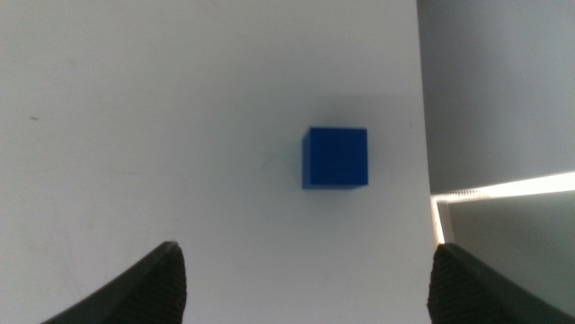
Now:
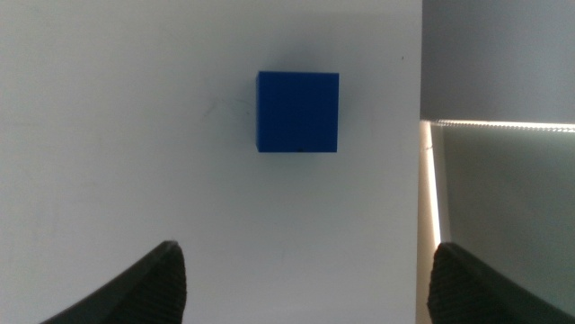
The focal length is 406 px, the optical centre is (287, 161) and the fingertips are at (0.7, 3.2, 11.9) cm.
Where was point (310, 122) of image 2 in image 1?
[347, 161]
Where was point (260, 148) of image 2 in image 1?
[310, 181]
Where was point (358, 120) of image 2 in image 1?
[379, 169]
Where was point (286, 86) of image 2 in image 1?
[329, 137]
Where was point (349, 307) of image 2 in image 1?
out of view
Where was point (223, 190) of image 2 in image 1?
[275, 223]
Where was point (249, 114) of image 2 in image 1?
[296, 164]
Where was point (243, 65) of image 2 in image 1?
[292, 129]
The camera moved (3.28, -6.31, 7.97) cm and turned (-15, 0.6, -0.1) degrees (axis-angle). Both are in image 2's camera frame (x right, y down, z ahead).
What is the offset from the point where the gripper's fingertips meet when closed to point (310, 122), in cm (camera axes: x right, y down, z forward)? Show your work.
In image 1: (347, 161)
Lens distortion: small
Corrected for the turn = (347, 161) rotated by (15, -0.6, 0.1) degrees = (345, 52)
Shift in y = 52 − 122 = -70 px
Pixels from centre = 52 − 161 = -109 px
Depth = (focal length × move down − pixels from centre × move ahead) / shift = (406 × (-6.31) − (-109) × 7.97) / (-70) = (-2561.86 − (-868.73)) / (-70) = -1693.13 / (-70) = 24.2 cm
Right of the camera = (x − centre x) × depth / focal length = (310 − 287) × 24.2 / 406 = 1.4 cm
Down from the camera = (y − centre y) × depth / focal length = (122 − 161) × 24.2 / 406 = -2.3 cm
From the fingertips = (right, down, depth) − fingertips = (1.4, -2.3, 24.2) − (0.7, 3.2, 11.9) = (0.7, -5.5, 12.3) cm
Is that point where the fingertips would close? no
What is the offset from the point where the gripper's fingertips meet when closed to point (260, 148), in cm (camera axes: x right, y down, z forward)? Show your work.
In image 1: (310, 181)
Lens distortion: small
Corrected for the turn = (310, 181) rotated by (15, -0.6, 0.1) degrees = (306, 73)
Shift in y = 73 − 148 = -75 px
Pixels from centre = 73 − 161 = -88 px
Depth = (focal length × move down − pixels from centre × move ahead) / shift = (406 × (-6.31) − (-88) × 7.97) / (-75) = (-2561.86 − (-701.36)) / (-75) = -1860.5 / (-75) = 24.8 cm
Right of the camera = (x − centre x) × depth / focal length = (260 − 287) × 24.8 / 406 = -1.6 cm
Down from the camera = (y − centre y) × depth / focal length = (148 − 161) × 24.8 / 406 = -0.8 cm
From the fingertips = (right, down, depth) − fingertips = (-1.6, -0.8, 24.8) − (0.7, 3.2, 11.9) = (-2.3, -4.0, 12.9) cm
Is that point where the fingertips would close? no
